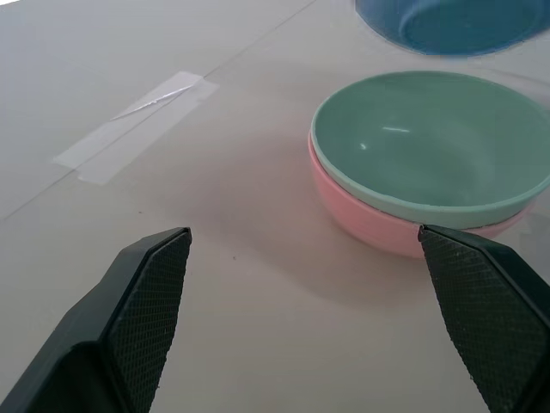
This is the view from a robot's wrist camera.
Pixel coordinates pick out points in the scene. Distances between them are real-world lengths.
### What distance is there between pixel (247, 157) and pixel (498, 365)?
24.0 cm

### From this vantage point, how far off is pixel (258, 114)?
32.9 cm

### Which is closer to the camera if you compare pixel (247, 157) and pixel (498, 365)?
Pixel (498, 365)

### In this picture, how far from the camera is pixel (530, 385)?
6.0 cm

### Tell me the depth offset from pixel (357, 193) to pixel (253, 88).
19.4 cm

### Q: distance between pixel (253, 88) and pixel (198, 138)?
9.8 cm

### How far does the camera sit from pixel (198, 138)?
30.4 cm

### Pixel (530, 385) is how far from pixel (357, 193)?
11.4 cm

